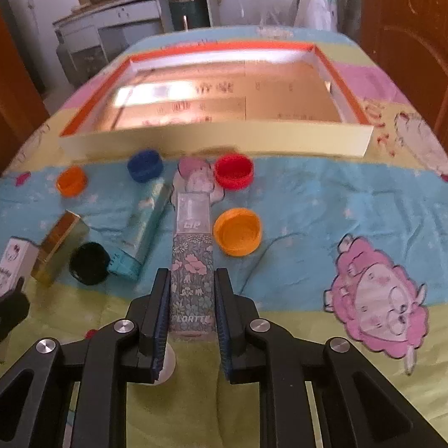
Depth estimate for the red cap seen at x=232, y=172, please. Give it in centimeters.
20.0 cm
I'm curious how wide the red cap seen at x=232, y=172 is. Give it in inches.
1.2 in
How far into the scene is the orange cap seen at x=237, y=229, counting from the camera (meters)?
0.165 m
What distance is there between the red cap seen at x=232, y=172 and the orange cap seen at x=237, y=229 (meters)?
0.055 m
